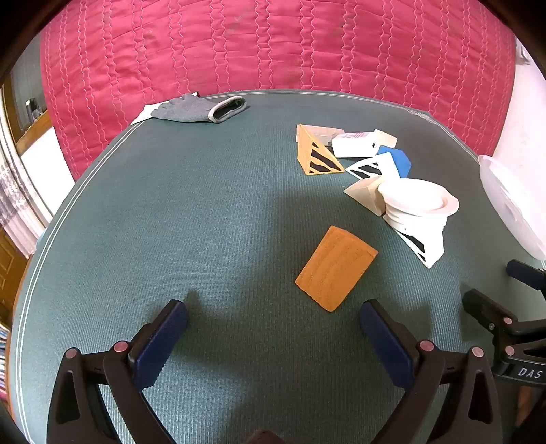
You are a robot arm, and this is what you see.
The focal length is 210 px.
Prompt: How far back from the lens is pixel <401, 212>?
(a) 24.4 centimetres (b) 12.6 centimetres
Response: b

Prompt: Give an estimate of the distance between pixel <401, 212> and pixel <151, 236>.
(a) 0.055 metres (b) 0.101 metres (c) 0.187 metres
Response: c

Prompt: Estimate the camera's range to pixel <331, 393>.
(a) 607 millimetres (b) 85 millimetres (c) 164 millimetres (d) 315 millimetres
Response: b

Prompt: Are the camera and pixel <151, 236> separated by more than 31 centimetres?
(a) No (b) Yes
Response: a

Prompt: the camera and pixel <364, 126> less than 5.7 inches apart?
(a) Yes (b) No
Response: b

